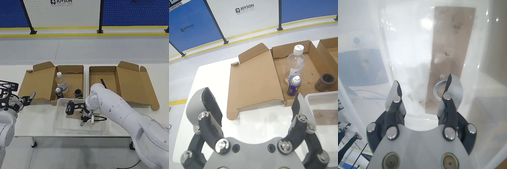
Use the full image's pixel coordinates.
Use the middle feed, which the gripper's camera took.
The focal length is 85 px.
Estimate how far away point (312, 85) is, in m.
0.38
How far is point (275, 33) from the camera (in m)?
2.03
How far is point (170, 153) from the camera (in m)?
1.13
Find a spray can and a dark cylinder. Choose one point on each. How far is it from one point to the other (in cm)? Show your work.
Spray can: pixel (294, 86), depth ≈ 30.7 cm
Dark cylinder: pixel (324, 81), depth ≈ 31.0 cm
Gap in the image plane ≈ 11.8 cm
Depth gap = 31.0 − 30.7 = 0.3 cm
Distance = √(gap in the image plane² + depth gap²) = √(11.8² + 0.3²) = 11.8 cm
